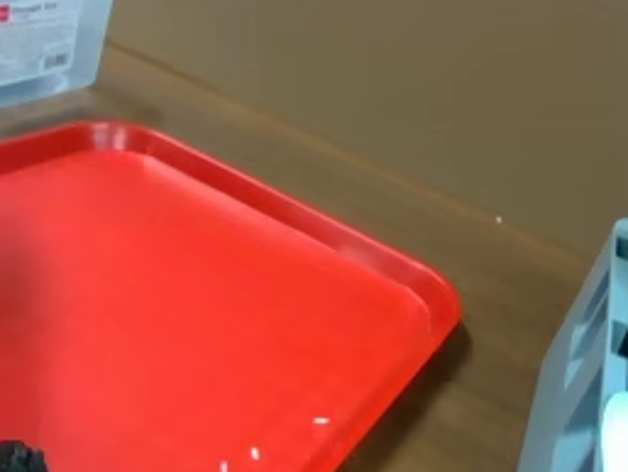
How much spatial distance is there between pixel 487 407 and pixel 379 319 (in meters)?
0.083

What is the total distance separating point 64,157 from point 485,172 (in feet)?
1.031

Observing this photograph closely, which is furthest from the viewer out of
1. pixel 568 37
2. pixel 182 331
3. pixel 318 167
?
pixel 318 167

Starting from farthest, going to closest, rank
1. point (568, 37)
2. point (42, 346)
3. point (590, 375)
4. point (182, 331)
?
point (568, 37) > point (182, 331) > point (42, 346) > point (590, 375)

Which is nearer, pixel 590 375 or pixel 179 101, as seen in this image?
pixel 590 375

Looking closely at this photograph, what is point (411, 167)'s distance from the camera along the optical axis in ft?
2.174

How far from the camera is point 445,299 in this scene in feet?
1.567

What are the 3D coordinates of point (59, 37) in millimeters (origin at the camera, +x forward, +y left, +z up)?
(597, 182, 145)

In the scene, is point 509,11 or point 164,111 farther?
point 164,111

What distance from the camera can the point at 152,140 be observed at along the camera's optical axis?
577 mm

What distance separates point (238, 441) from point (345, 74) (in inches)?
15.00

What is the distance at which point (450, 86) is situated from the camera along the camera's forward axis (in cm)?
62.2

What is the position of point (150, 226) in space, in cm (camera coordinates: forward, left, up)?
(49.8, 9.7, 0.7)

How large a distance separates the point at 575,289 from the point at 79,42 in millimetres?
413

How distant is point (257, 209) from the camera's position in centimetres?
54.5

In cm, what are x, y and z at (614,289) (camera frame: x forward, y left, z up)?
(35.2, -13.9, -2.5)

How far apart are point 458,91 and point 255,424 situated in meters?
0.349

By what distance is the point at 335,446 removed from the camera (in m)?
0.367

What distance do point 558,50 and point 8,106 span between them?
40.3cm

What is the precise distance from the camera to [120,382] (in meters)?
0.378

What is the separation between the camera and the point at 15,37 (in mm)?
561

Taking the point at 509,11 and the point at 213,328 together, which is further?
the point at 509,11

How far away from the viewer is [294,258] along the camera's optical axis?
0.503 m
